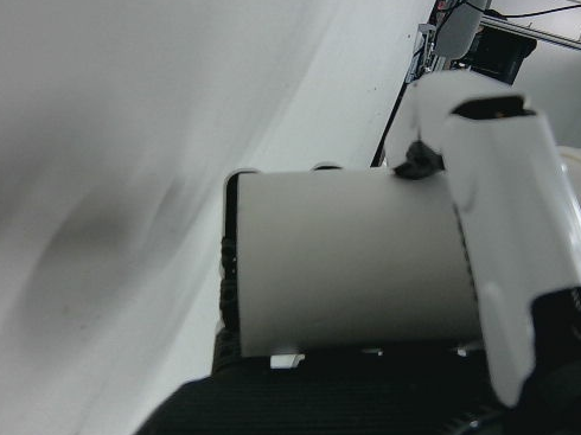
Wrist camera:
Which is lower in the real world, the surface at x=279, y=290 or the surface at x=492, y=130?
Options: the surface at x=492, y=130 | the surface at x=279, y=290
the surface at x=279, y=290

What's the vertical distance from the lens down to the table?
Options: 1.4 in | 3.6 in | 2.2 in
3.6 in

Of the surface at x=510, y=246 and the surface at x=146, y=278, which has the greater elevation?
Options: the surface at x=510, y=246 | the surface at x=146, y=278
the surface at x=510, y=246

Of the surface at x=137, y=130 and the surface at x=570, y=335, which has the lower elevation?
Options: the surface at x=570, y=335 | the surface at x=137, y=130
the surface at x=137, y=130

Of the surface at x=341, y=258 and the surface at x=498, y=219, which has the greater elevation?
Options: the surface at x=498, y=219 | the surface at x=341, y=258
the surface at x=498, y=219

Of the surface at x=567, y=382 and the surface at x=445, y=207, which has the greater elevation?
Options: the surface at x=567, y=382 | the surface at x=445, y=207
the surface at x=567, y=382

